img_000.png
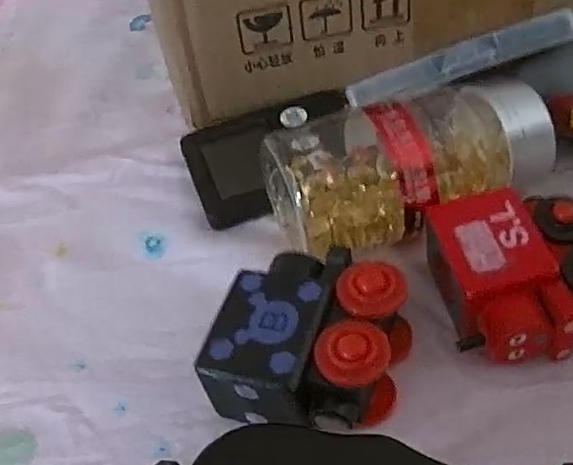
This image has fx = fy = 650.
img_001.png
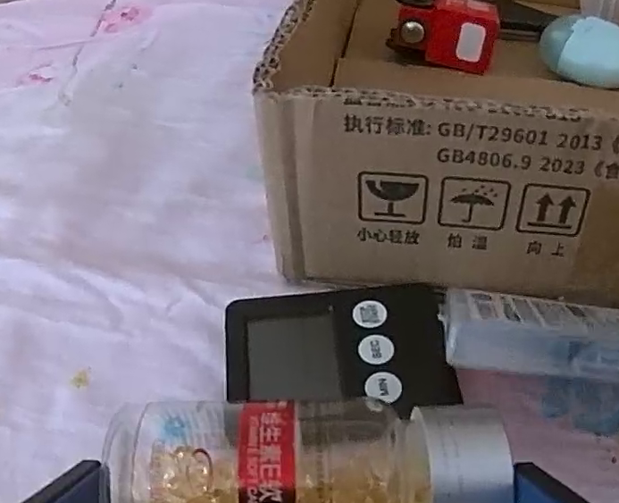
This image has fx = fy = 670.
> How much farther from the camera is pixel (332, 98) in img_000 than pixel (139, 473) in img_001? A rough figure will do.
13 cm
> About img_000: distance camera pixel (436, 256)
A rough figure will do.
approximately 19 cm
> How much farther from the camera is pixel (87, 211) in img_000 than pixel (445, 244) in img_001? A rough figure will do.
4 cm
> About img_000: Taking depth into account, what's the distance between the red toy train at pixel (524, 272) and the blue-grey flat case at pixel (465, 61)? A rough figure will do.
approximately 8 cm
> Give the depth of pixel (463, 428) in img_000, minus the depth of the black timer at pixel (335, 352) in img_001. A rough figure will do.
-3 cm
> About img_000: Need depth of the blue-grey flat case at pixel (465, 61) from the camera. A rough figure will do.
approximately 21 cm
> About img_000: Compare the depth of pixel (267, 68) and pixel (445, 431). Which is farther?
pixel (267, 68)
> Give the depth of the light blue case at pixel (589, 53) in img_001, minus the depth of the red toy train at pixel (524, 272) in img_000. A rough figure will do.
11 cm
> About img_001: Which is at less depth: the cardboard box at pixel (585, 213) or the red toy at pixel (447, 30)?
the cardboard box
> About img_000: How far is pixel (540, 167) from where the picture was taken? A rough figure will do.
approximately 20 cm
